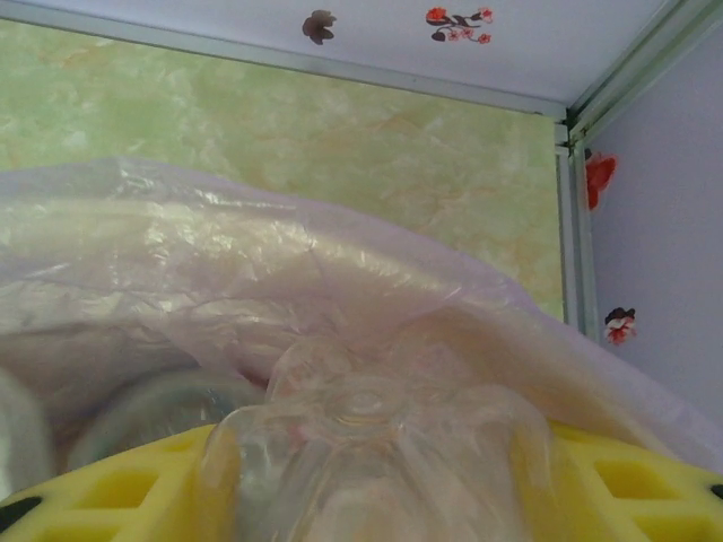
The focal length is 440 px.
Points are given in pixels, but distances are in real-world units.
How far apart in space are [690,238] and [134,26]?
55.6 centimetres

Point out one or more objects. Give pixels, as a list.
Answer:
- clear bottle (362,435)
- bin (282,282)

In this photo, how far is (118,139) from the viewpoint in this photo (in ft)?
1.304

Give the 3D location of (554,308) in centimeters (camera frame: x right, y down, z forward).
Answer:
(17.8, 3.5, 41.1)

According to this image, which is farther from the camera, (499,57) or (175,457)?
(499,57)

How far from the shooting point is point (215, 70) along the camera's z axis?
1.423ft

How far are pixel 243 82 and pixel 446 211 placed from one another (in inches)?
9.36

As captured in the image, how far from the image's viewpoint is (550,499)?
7.3cm

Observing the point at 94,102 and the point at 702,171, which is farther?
the point at 94,102

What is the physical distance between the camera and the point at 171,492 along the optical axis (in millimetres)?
65

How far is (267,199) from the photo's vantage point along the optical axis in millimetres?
82

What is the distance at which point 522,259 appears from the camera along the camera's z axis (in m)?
0.421

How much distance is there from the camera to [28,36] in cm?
41.5

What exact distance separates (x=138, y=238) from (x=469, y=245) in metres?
0.363

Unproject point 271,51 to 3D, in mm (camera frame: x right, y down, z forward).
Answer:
(-98, -231, 459)

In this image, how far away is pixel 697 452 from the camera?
0.077 m

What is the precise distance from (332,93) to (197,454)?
42.6 cm

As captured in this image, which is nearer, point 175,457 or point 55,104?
point 175,457
